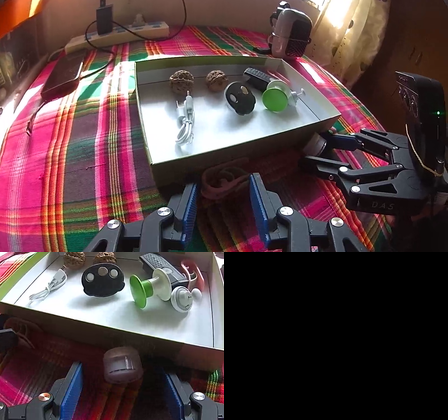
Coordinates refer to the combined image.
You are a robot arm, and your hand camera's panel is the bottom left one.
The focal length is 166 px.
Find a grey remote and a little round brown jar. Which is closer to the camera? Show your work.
Grey remote: pixel (154, 261), depth ≈ 17.9 cm
Little round brown jar: pixel (123, 364), depth ≈ 10.4 cm
Depths: 10.4 < 17.9
Closer: little round brown jar
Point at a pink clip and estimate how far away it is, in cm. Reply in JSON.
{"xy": [195, 274], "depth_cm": 17.5}
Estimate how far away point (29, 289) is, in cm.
20.4
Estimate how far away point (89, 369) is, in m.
0.131
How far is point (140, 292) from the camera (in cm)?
14.8
